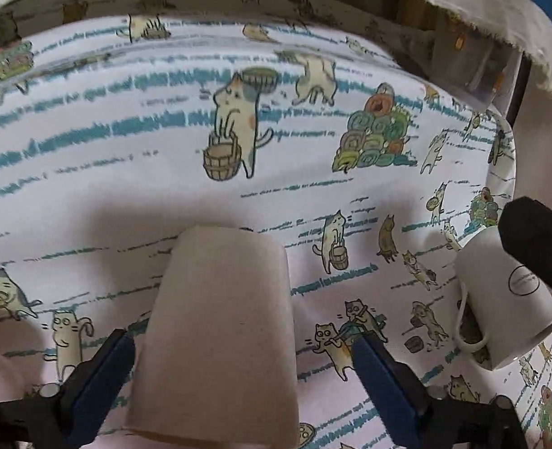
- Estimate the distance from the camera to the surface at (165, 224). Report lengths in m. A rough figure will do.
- around 0.13 metres
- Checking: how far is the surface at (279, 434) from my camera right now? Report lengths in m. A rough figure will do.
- around 0.07 metres
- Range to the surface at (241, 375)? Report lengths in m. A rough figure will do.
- around 0.08 metres
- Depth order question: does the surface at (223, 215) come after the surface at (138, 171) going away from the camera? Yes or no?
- yes
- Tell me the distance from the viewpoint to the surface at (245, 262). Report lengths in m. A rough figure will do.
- around 0.12 metres
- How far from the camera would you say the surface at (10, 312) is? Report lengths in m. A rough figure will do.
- around 0.11 metres
